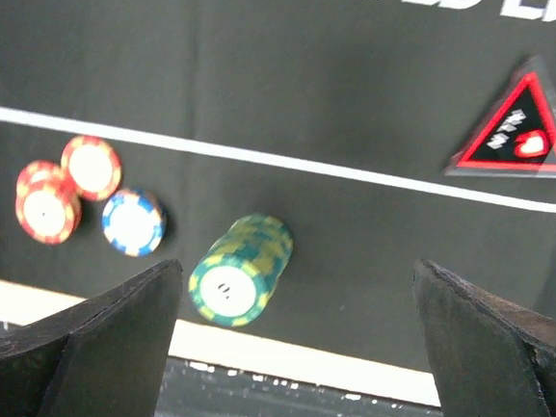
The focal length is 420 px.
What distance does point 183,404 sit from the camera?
1.079 ft

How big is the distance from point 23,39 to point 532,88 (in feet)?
0.933

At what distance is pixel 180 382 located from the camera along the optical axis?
1.057ft

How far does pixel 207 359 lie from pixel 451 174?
217 millimetres

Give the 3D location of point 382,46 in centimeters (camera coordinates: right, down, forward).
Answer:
(5.5, -8.5, 21.8)

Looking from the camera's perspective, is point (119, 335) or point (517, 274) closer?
point (119, 335)

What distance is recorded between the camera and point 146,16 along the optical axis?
236 mm

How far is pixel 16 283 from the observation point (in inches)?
12.68

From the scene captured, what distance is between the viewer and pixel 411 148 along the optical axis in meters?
0.232

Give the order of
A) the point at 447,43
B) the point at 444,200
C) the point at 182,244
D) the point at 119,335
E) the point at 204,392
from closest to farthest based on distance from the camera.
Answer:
the point at 119,335 → the point at 447,43 → the point at 444,200 → the point at 182,244 → the point at 204,392

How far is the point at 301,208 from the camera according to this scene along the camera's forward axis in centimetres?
25.7

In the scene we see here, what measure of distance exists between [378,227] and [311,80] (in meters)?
0.095

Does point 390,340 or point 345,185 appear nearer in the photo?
point 345,185

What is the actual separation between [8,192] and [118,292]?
0.772ft

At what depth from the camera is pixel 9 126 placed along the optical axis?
0.277 meters

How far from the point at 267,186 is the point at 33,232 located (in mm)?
159

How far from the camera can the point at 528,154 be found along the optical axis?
0.214 m

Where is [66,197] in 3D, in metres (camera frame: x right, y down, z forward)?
(-0.133, -0.007, 0.270)

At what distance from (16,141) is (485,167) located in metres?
0.288

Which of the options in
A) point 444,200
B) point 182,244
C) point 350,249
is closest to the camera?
point 444,200

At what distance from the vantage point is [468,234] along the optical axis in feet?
0.795

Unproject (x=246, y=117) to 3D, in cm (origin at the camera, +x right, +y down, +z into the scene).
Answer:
(-1.8, -5.2, 24.5)

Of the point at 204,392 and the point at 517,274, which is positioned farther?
the point at 204,392
